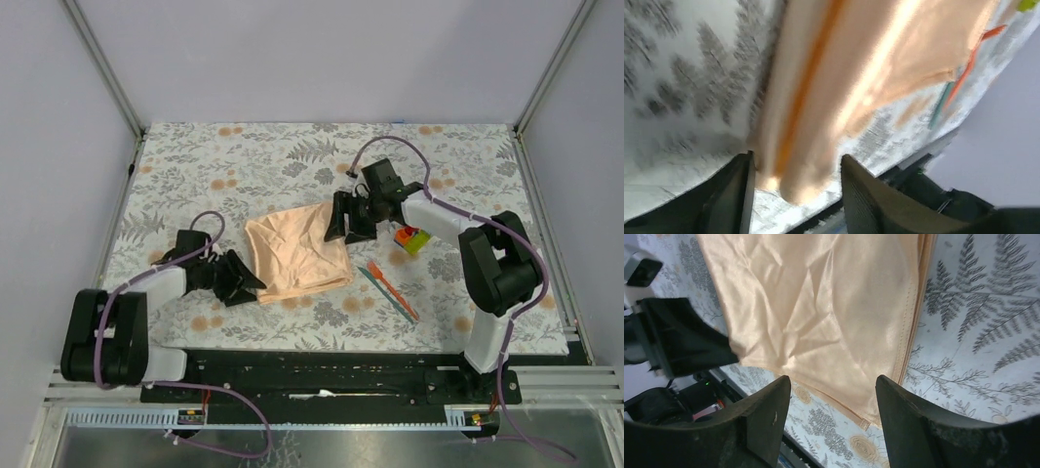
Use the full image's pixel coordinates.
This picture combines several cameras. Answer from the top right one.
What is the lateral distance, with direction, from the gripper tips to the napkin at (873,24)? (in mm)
My estimate is 25 millimetres to the right.
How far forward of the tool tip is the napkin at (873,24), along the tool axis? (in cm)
0.8 centimetres along the approach axis.
